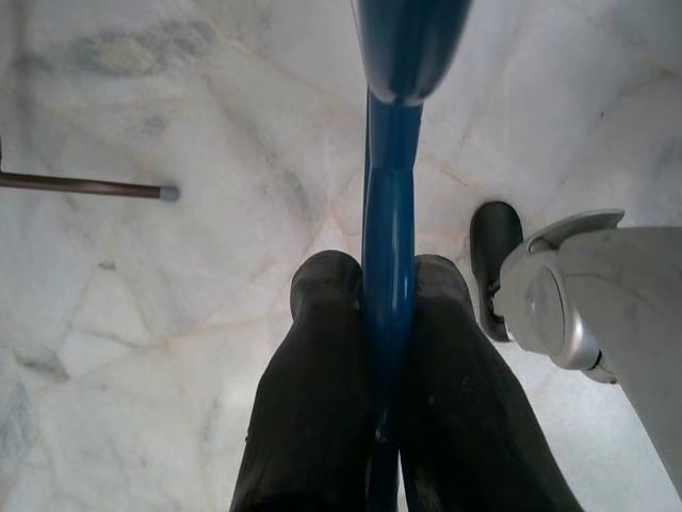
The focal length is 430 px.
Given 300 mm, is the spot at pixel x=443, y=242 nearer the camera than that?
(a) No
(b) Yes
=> (a)
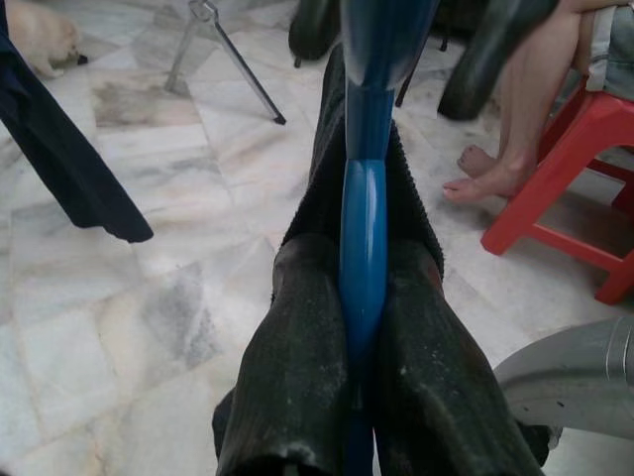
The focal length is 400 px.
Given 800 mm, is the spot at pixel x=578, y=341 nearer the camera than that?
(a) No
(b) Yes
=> (b)
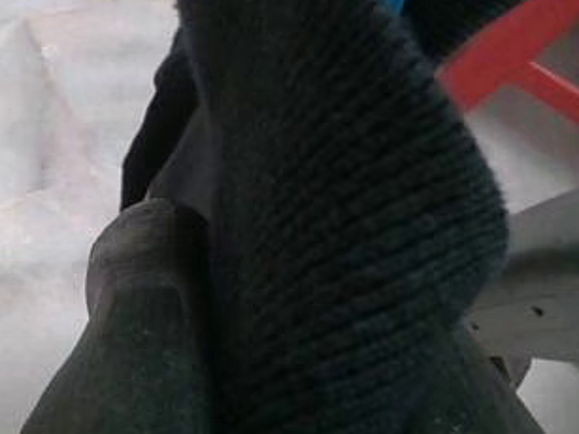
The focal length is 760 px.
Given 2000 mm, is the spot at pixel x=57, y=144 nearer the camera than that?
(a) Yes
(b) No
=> (a)
